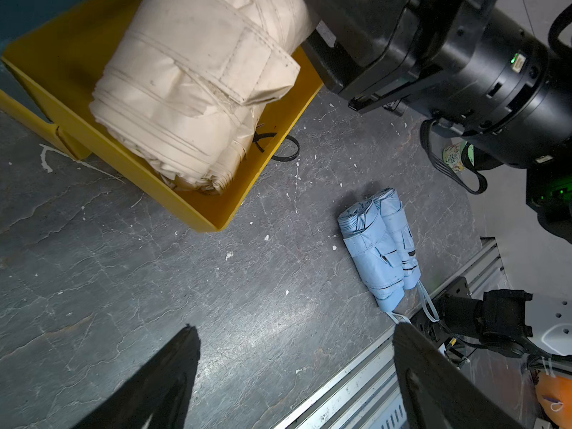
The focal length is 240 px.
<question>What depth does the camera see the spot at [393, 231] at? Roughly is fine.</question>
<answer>381 mm, roughly.</answer>
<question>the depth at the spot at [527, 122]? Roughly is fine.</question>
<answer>I'd say 122 mm.</answer>
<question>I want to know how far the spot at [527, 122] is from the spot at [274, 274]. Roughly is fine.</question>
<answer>It's about 268 mm.</answer>
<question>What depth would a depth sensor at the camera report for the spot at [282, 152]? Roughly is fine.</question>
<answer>Close to 345 mm.</answer>
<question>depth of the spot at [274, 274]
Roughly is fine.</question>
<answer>Roughly 314 mm.</answer>
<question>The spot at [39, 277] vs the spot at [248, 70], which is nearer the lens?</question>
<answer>The spot at [248, 70] is closest.</answer>
